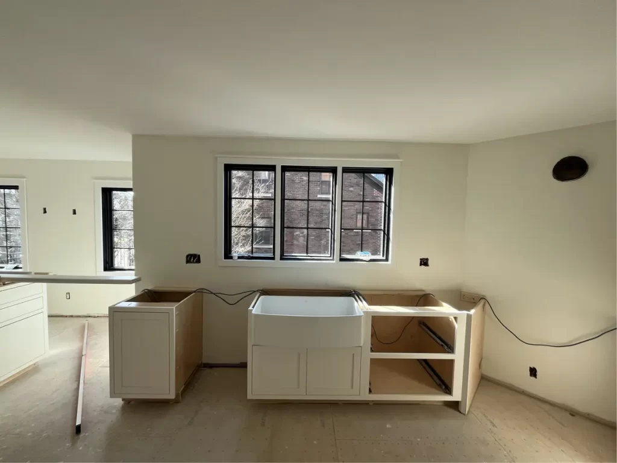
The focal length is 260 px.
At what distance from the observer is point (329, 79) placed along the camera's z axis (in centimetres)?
140

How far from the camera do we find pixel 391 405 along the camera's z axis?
2.12 metres

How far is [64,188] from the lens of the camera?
12.0ft

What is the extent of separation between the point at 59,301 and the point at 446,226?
206 inches

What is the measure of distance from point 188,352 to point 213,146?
75.6 inches

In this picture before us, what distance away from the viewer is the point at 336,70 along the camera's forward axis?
1.31 metres

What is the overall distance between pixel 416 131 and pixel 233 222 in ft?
6.33

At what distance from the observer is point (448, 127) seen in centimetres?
212

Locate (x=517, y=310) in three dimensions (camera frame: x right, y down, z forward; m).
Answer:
(1.88, 0.71, 2.33)

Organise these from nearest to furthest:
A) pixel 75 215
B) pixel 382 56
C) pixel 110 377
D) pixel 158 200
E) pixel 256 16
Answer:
pixel 256 16, pixel 382 56, pixel 110 377, pixel 158 200, pixel 75 215

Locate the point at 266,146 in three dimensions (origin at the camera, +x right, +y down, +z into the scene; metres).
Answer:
(-0.42, -0.83, 2.54)

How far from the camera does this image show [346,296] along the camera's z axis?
2.46 meters

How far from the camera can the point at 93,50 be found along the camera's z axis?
1186mm

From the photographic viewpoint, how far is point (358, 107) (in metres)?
1.76

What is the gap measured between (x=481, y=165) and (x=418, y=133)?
0.77m

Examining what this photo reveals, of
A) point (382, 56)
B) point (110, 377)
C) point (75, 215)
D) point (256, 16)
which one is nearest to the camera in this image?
point (256, 16)

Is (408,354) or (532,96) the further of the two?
(408,354)

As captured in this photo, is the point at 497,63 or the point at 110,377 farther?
the point at 110,377

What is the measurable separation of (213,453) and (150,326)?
971mm

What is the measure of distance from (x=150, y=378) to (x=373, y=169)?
2.67 metres

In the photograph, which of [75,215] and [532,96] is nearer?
[532,96]

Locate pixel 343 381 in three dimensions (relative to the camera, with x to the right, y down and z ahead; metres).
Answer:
(0.27, 1.16, 2.01)

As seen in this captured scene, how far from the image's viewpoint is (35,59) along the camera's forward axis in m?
1.26
